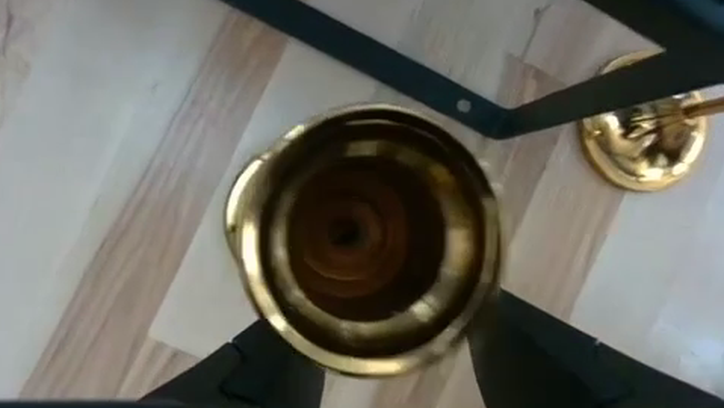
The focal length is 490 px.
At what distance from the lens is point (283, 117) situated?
21.7 cm

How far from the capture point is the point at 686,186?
9.88 inches

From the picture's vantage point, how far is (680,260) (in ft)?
0.819

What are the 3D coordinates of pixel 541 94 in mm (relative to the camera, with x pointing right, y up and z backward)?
(86, 52, -237)

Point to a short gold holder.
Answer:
[363, 241]

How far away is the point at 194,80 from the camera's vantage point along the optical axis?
211mm

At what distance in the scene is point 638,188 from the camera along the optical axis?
0.780ft

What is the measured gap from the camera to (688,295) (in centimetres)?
25.0

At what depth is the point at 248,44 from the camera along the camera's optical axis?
0.216 meters

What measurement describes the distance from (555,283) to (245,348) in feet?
0.653

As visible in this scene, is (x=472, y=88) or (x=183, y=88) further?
(x=472, y=88)

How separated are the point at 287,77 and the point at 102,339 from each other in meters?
0.138

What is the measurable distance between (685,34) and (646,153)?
0.504ft

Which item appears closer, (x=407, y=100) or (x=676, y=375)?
(x=407, y=100)

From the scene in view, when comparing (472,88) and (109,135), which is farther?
(472,88)

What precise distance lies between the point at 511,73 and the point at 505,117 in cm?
2.3

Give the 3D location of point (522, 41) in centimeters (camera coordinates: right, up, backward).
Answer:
(7.6, 7.7, -23.6)

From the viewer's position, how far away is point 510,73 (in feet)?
0.769
